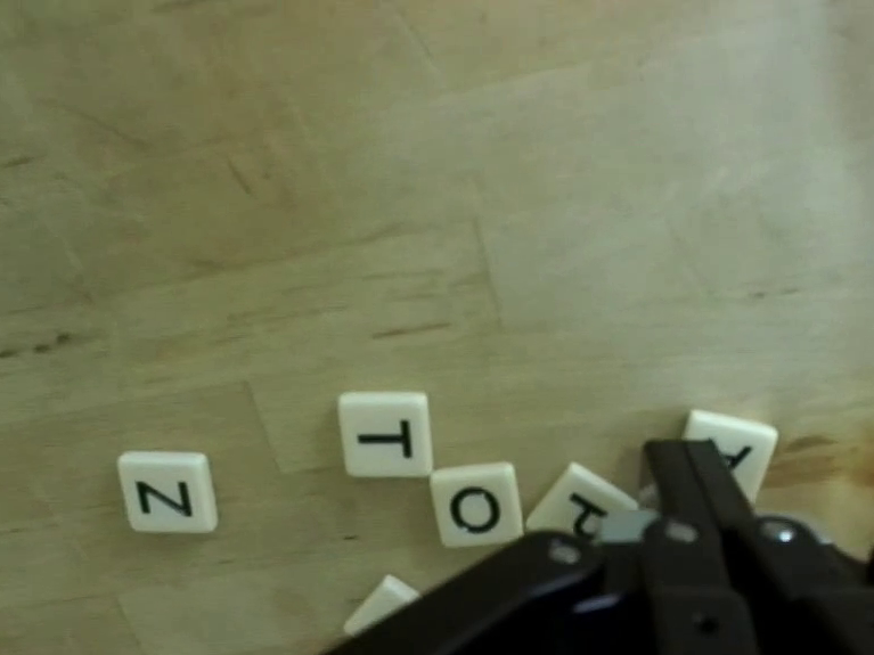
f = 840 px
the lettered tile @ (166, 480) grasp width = 0.020 m
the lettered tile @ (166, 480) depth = 0.184 m
